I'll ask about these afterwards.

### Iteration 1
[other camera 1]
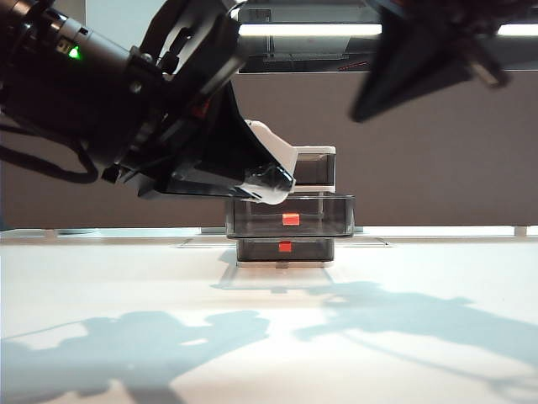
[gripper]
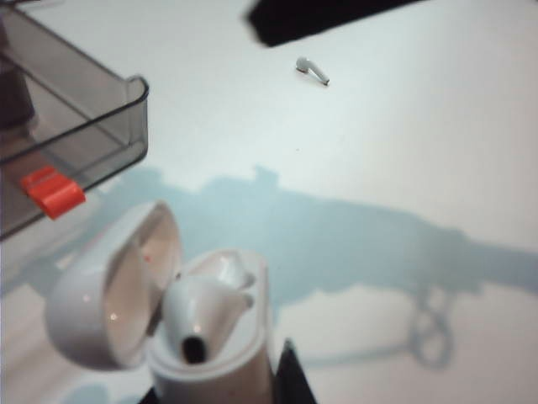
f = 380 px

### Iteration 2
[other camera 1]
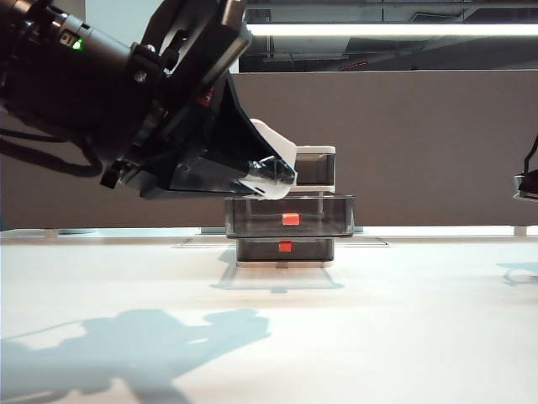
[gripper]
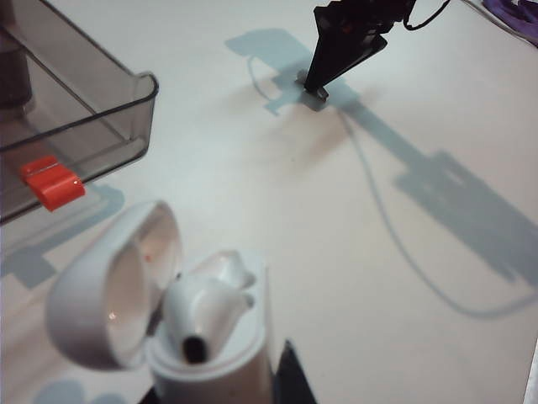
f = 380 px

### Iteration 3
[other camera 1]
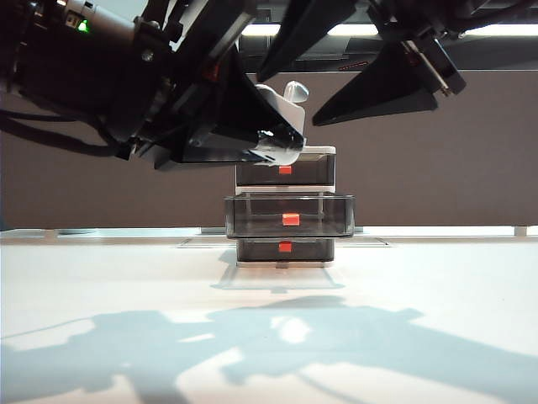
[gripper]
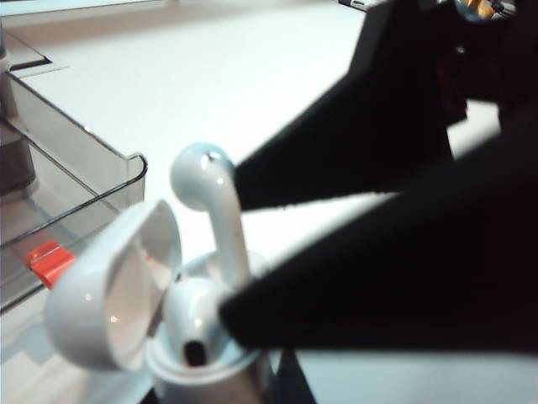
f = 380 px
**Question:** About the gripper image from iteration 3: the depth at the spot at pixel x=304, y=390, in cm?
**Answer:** Around 7.8 cm

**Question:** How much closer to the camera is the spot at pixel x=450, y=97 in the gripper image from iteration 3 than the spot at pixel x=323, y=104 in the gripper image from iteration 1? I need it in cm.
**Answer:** 26.0 cm

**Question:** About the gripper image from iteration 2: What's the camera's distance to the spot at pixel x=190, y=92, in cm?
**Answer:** Around 35.0 cm

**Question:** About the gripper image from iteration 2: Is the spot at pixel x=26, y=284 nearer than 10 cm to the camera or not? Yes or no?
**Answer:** No

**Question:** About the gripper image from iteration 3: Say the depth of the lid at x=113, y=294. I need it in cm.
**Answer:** Around 6.6 cm

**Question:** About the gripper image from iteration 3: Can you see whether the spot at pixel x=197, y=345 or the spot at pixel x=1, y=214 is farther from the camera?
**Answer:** The spot at pixel x=1, y=214

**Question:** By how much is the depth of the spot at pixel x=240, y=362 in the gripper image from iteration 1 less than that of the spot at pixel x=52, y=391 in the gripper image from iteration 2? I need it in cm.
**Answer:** 11.0 cm

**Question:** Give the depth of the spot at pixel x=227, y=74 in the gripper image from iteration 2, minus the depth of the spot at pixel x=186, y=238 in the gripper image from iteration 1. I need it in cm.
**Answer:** 14.3 cm

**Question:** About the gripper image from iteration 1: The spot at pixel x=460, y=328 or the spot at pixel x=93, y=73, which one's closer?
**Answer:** The spot at pixel x=93, y=73

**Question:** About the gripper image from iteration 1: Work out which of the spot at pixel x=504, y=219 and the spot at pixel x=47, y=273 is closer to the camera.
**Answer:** The spot at pixel x=47, y=273

